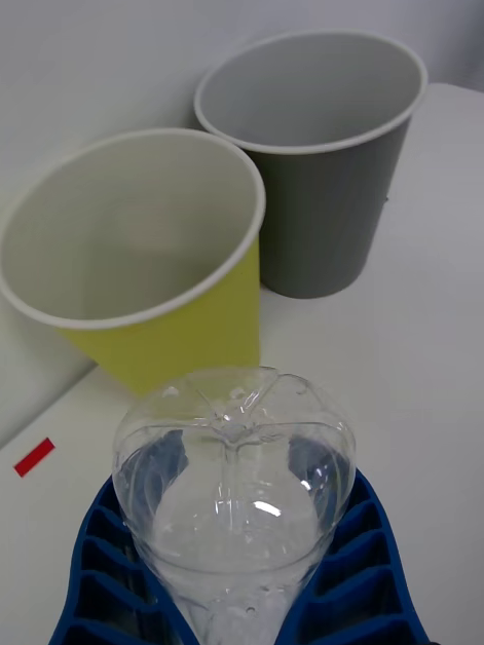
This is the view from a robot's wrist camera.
Q: dist the spot at pixel (36, 523) to the spot at pixel (40, 72)? Give it in centimeters. No need to be exact. Format: JSON
A: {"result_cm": 41}
Q: Would you say the spot at pixel (187, 73) lies more than 26 centimetres from where the camera is? Format: JSON
A: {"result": true}
Q: Which of the spot at pixel (36, 523) and the spot at pixel (426, 135) is at the front, depth-wise? Format: JSON
A: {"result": "spot at pixel (36, 523)"}
Q: What distance separates the spot at pixel (288, 131) from the camera? Give it in centimeters. No need to be exact. Format: JSON
A: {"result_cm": 49}
Q: Depth to the spot at pixel (289, 110), please. Give it in centimeters. No need to be exact. Format: JSON
A: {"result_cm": 48}
Q: Distance of the spot at pixel (229, 332) from the lens? Give it in centimeters. No need to be exact. Format: JSON
A: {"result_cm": 33}
Q: Tell me the distance from the camera to the spot at pixel (40, 72). Give it in centimeters. No need to be exact. Format: JSON
A: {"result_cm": 30}
